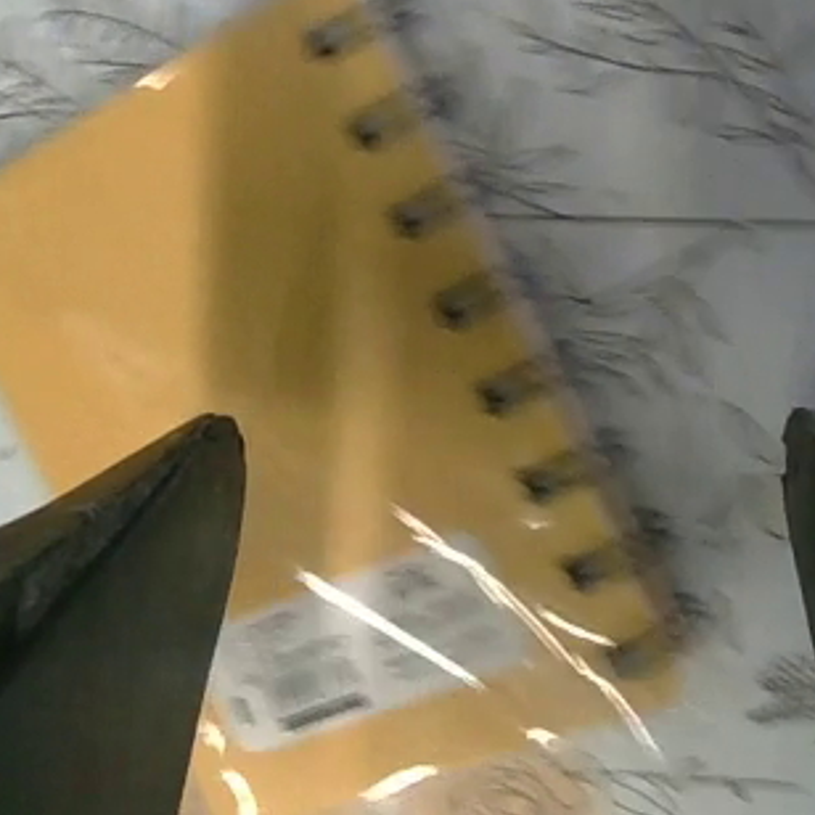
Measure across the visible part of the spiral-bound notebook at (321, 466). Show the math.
Physical size: about 10.7 cm
Opposite edges: (133, 90), (468, 760)
Apparent size = sqrt((468 - 133)^2 + (760 - 90)^2) = 749 px
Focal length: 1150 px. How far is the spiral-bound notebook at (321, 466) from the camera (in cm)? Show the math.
Distance = focal length * physical size / apparent size = 1150 * 10.7 / 749 = 16.4 cm
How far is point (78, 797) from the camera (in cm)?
9.4
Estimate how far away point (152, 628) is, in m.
0.113
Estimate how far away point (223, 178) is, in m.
0.158
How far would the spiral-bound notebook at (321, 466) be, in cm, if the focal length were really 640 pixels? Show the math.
Distance = focal length * physical size / apparent size = 640 * 10.7 / 749 = 9.1 cm
